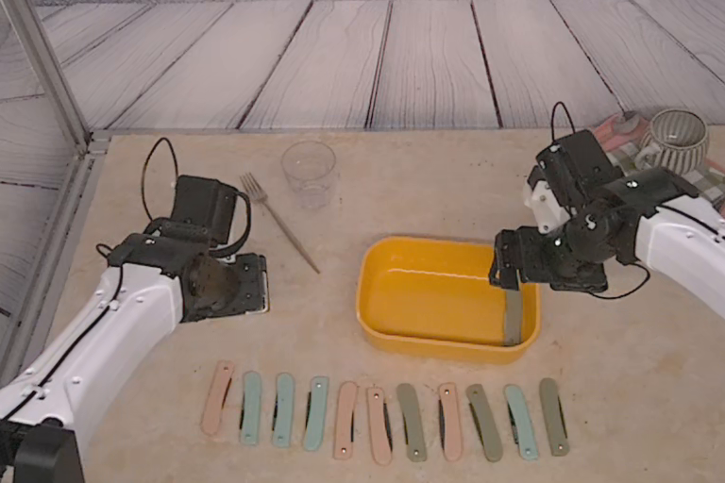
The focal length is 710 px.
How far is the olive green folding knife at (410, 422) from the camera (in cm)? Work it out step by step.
Edge pixels: (403, 381), (418, 464)
Physical size: about 10.3 cm
Size in the image = sqrt((418 - 403)^2 + (464 - 381)^2) = 84 px
Distance = focal length * physical size / size in the image = 710 * 10.3 / 84 = 87.1 cm
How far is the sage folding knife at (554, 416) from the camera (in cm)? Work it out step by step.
Edge pixels: (545, 376), (562, 455)
Physical size: about 10.2 cm
Size in the image = sqrt((562 - 545)^2 + (455 - 376)^2) = 81 px
Distance = focal length * physical size / size in the image = 710 * 10.2 / 81 = 89.4 cm
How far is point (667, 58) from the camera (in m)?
1.166
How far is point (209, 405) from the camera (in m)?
0.917
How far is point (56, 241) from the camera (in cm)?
112.5
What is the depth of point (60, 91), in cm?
117.7
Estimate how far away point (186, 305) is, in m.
0.624
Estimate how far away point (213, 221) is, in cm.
71.2
